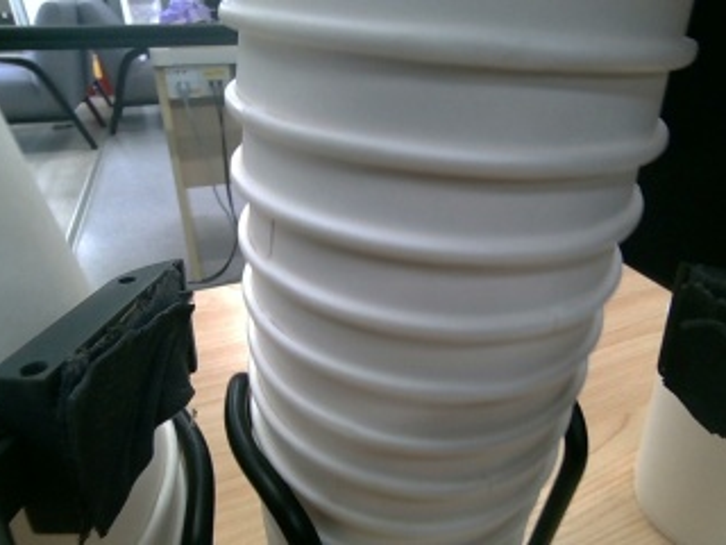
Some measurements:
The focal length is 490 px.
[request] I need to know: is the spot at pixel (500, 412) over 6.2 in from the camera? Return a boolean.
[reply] false
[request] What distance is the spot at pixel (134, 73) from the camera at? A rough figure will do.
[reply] 123 in
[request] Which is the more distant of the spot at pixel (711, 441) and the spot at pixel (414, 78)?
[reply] the spot at pixel (711, 441)
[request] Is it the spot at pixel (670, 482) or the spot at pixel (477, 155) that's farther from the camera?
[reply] the spot at pixel (670, 482)
